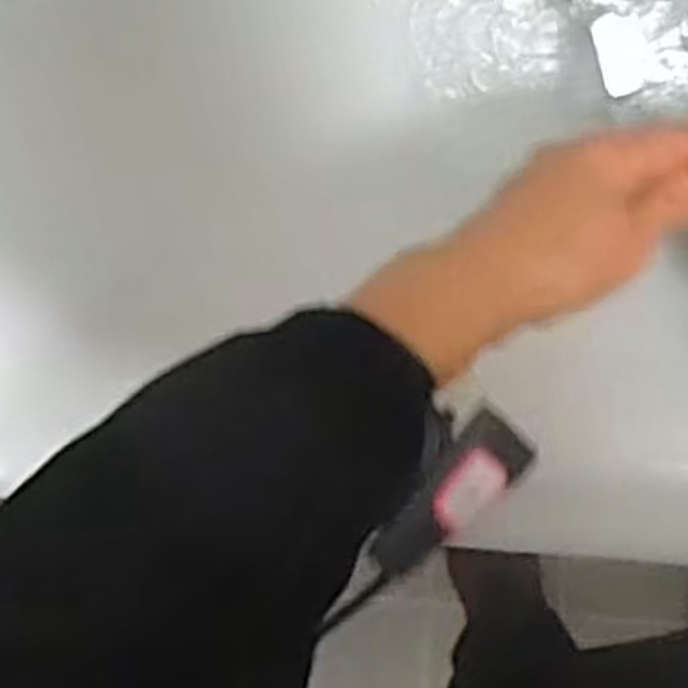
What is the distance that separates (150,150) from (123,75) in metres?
0.044

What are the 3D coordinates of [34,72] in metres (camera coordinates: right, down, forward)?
(-0.163, -0.144, 0.578)

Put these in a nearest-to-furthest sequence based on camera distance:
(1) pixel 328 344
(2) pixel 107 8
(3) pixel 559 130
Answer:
(1) pixel 328 344 < (2) pixel 107 8 < (3) pixel 559 130

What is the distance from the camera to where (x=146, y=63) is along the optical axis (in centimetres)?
61.0

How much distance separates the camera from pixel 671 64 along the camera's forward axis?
0.583 m

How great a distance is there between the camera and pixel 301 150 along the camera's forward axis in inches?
26.00

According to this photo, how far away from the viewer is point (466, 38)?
65.3 centimetres

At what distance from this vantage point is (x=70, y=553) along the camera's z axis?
33.5 cm

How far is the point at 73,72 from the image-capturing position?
0.587m

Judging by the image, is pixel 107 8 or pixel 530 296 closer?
pixel 530 296

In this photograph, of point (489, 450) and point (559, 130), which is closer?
point (489, 450)

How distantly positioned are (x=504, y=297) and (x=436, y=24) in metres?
0.296

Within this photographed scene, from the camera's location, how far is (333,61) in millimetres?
651

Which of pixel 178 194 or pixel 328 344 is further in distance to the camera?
pixel 178 194

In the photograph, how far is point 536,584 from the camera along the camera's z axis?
1.268m

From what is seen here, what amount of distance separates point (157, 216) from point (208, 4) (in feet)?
0.405

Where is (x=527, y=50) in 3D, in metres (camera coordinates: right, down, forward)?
(0.110, -0.176, 0.648)

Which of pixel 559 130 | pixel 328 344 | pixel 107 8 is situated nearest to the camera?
pixel 328 344

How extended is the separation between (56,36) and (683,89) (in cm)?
33.8

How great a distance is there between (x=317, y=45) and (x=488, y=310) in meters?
0.297

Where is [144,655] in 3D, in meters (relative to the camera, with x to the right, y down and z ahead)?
(-0.058, 0.090, 0.338)

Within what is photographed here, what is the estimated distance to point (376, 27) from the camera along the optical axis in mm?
649

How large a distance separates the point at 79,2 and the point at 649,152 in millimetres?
312
